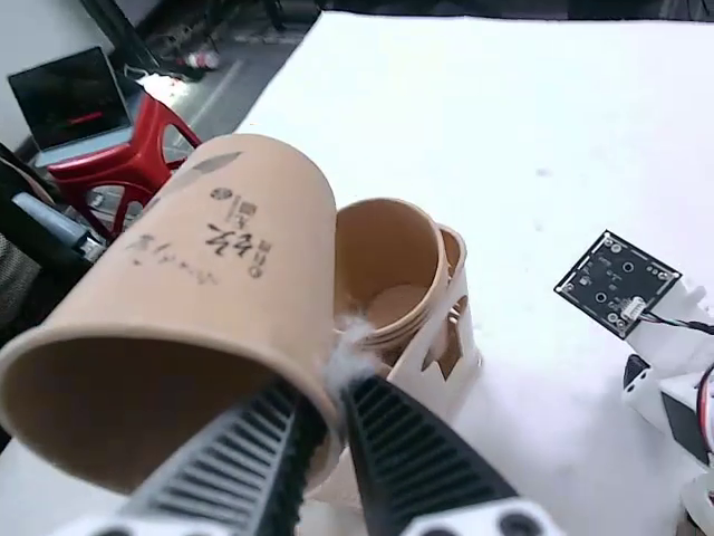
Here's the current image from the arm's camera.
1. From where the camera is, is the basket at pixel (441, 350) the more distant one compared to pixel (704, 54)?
No.
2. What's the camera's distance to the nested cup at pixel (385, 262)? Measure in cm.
It's roughly 30.0 cm from the lens.
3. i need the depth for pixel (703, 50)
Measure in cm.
Depth: 47.2 cm.
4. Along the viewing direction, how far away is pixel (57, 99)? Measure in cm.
About 122.5 cm.
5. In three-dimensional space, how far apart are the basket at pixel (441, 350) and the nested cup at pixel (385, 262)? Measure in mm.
approx 60 mm
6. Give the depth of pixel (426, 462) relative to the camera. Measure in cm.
9.5 cm.
